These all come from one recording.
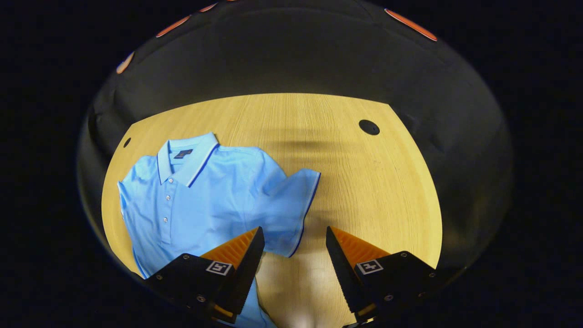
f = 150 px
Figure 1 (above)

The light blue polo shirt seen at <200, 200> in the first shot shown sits 0.192 meters from the camera.
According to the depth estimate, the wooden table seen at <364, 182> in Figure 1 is 0.216 meters from the camera.
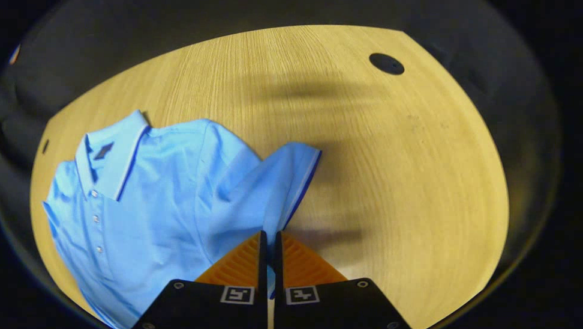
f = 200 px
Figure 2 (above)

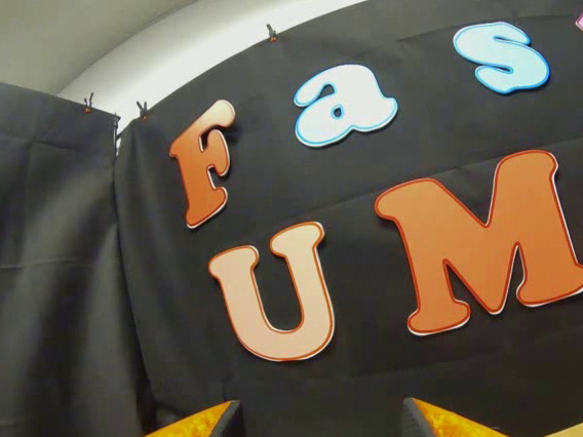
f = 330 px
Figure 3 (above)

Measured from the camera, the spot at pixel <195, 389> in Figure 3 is 0.793 meters away.
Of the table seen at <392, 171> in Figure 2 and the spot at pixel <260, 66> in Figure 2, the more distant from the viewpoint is the spot at pixel <260, 66> in Figure 2.
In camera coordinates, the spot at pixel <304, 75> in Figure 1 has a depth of 0.287 meters.
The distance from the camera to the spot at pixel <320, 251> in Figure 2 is 0.134 meters.
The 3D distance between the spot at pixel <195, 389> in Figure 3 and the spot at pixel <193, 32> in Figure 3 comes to 1.658 meters.
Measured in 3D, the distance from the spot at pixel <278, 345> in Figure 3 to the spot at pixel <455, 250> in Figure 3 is 0.441 meters.
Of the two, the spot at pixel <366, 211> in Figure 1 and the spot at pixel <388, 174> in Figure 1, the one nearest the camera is the spot at pixel <366, 211> in Figure 1.
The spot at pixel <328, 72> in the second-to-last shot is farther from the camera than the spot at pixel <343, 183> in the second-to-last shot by 0.050 meters.
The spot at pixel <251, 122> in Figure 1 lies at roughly 0.289 meters from the camera.
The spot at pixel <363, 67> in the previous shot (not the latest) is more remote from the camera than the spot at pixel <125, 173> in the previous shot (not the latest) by 0.055 meters.
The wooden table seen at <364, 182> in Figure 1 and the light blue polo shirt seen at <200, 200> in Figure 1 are 0.265 meters apart.
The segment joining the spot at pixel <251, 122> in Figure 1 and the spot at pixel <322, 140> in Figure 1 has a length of 0.157 meters.
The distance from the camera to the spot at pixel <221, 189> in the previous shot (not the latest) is 0.152 meters.
